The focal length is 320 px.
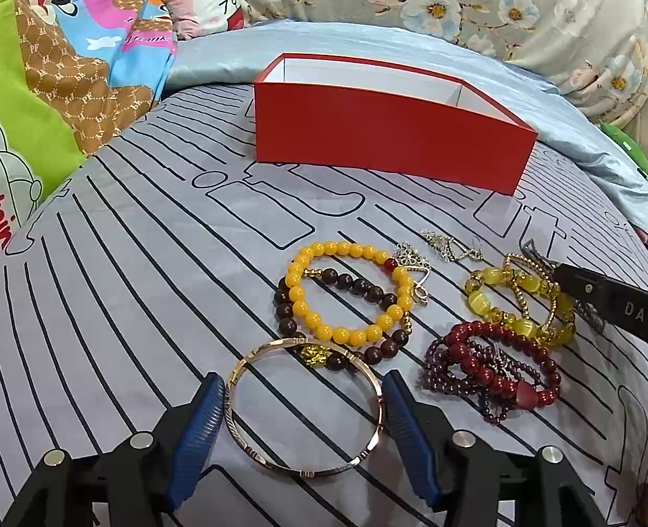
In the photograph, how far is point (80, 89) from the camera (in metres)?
0.289

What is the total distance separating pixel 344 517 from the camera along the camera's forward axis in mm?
86

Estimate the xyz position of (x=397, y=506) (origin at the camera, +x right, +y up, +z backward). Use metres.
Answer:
(0.029, -0.086, -0.090)

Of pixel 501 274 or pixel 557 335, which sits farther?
pixel 501 274

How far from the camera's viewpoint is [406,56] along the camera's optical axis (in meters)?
0.603

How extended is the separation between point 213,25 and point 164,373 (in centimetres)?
101.1

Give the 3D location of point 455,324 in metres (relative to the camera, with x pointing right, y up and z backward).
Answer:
(0.062, -0.028, -0.140)

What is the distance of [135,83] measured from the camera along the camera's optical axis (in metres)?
0.355

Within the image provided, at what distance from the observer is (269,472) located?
0.096 meters

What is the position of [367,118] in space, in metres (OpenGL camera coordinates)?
(0.032, 0.105, -0.215)

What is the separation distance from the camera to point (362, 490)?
94 mm

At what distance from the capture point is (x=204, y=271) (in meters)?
0.159

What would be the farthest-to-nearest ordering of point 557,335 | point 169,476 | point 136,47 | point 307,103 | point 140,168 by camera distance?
point 136,47 → point 140,168 → point 307,103 → point 557,335 → point 169,476

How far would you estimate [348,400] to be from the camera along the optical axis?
0.120 m

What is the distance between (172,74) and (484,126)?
428 mm

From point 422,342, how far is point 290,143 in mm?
170

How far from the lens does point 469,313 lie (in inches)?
6.22

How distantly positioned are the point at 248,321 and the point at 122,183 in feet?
0.552

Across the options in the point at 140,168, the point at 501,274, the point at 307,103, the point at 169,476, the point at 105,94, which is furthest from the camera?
the point at 105,94

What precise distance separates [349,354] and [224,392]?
5.4 centimetres

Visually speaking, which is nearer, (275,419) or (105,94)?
(275,419)

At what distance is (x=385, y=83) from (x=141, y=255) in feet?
1.111

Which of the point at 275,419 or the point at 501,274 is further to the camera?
the point at 501,274
